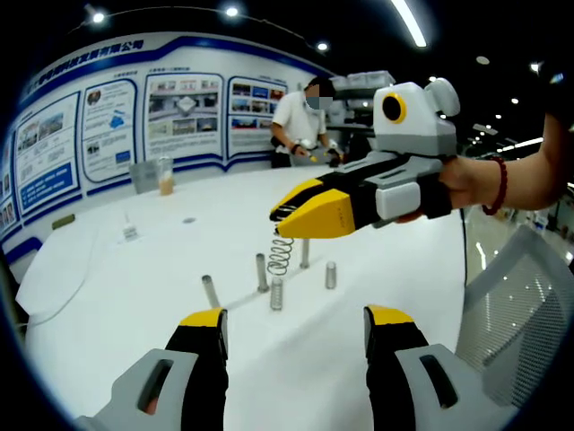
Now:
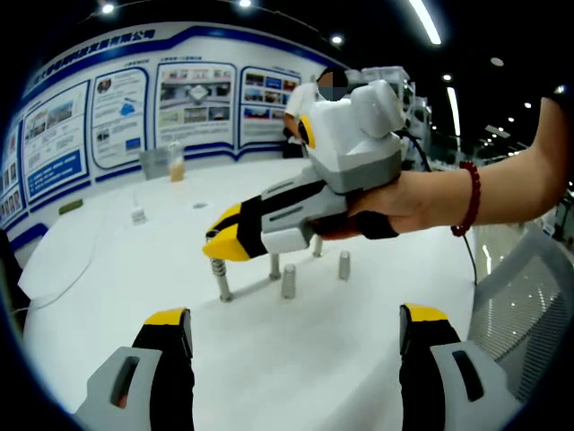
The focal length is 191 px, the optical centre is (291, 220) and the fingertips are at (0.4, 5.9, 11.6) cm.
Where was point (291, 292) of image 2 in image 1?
[279, 304]
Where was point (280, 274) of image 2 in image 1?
[268, 287]
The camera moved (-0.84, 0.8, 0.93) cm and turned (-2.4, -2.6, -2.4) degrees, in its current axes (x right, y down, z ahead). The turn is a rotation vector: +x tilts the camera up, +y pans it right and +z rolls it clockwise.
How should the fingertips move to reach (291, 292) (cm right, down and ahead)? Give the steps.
Match in image 1: (279, 304)
Lens distortion: small
Without the rotation = (279, 304) rotated by (2.4, 2.6, 2.4) degrees = (285, 294)
Disparity in x = 285 − 291 = -6 px, too small to triangulate
Depth by eye ≈ 22.0 cm
Right of the camera ≈ 0.0 cm
Down from the camera ≈ 8.8 cm
Offset = (right, down, depth) − fingertips = (0.0, 8.8, 22.0) − (0.4, 5.9, 11.6) = (-0.4, 2.9, 10.4) cm
Would the fingertips close on that exact spot? no
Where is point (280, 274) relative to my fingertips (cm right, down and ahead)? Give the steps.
Match in image 1: (268, 287)
Lens distortion: small
Without the rotation = (268, 287) rotated by (2.4, 2.6, 2.4) degrees = (274, 277)
Disparity in x = 274 − 280 = -6 px, too small to triangulate
Depth by eye ≈ 25.3 cm
Right of the camera ≈ -1.6 cm
Down from the camera ≈ 7.4 cm
Offset = (right, down, depth) − fingertips = (-1.6, 7.4, 25.3) − (0.4, 5.9, 11.6) = (-2.0, 1.5, 13.7) cm
Would the fingertips close on that exact spot? no
